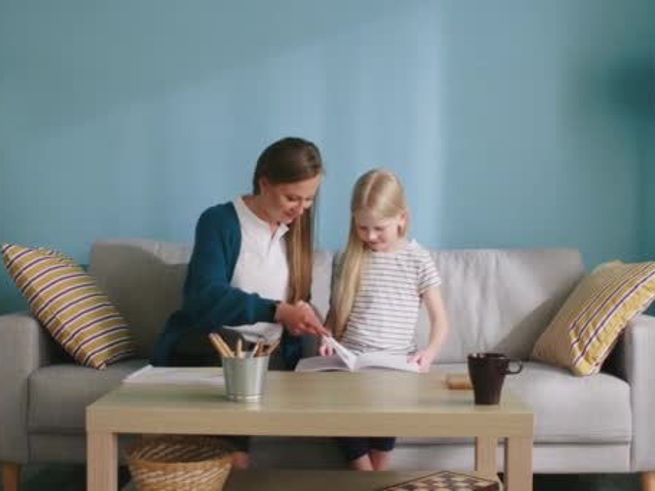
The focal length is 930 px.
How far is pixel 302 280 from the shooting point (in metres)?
2.58

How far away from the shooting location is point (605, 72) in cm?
342

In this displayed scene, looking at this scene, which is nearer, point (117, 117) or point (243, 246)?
point (243, 246)

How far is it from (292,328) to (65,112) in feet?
5.22

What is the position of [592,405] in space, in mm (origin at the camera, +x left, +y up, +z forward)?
(-726, -439, 2552)

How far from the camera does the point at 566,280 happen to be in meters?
3.11

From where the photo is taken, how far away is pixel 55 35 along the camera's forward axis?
3450 millimetres

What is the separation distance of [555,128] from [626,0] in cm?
53

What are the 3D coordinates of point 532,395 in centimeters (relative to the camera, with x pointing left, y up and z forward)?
(-56, -41, 255)

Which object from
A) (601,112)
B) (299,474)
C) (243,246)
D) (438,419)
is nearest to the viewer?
(438,419)

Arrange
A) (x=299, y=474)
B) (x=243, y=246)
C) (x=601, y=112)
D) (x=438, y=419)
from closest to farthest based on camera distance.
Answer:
(x=438, y=419) < (x=299, y=474) < (x=243, y=246) < (x=601, y=112)

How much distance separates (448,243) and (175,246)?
100cm

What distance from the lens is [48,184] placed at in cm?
346

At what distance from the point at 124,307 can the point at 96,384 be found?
0.50 m

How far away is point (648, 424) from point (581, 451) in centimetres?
20

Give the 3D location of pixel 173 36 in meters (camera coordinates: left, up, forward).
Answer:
(0.57, 0.77, 3.44)

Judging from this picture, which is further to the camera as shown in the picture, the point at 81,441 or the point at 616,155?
the point at 616,155

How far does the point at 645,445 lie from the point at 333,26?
182 cm

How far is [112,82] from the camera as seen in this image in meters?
3.45

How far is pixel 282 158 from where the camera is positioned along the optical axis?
2.38m

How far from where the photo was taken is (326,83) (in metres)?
3.44

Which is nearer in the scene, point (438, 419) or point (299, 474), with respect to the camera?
point (438, 419)

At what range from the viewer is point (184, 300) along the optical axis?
2.52 metres
